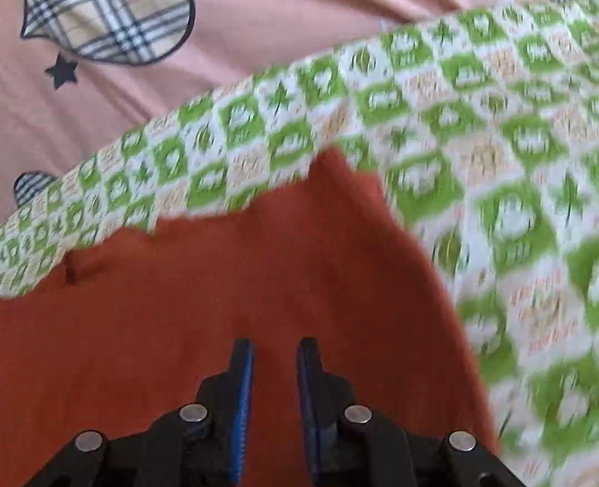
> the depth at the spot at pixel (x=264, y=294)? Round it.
0.19m
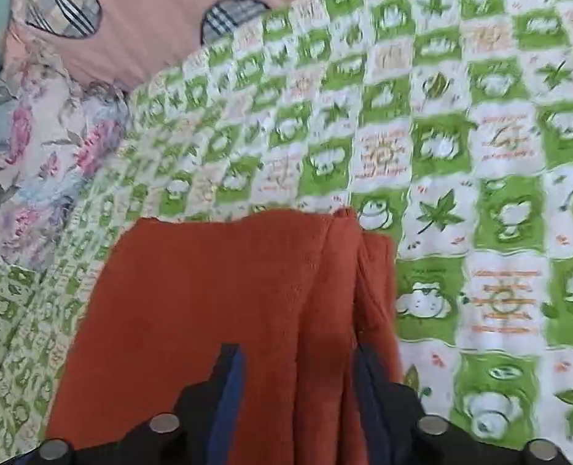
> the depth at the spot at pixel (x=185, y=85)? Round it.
0.43m
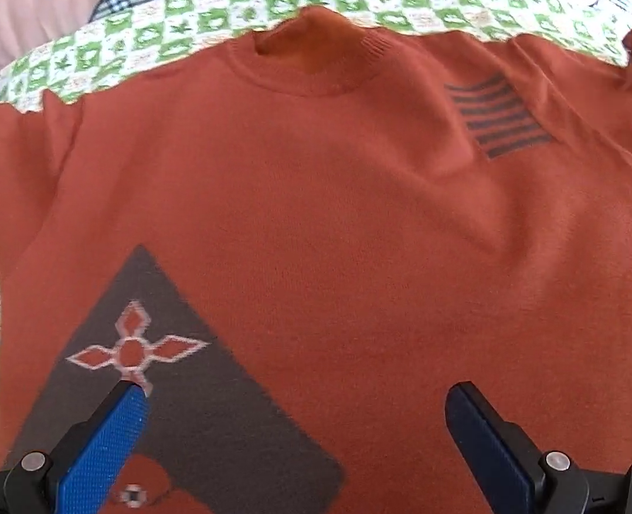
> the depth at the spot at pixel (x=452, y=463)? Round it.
0.12m
